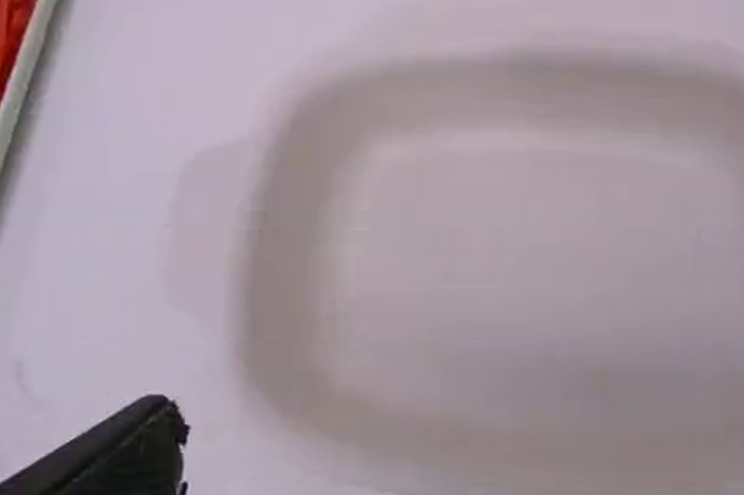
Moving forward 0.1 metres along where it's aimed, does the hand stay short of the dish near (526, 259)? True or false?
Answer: True
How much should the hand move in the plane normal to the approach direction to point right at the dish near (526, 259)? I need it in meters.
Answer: Right by 0.018 metres, down by 0.062 metres
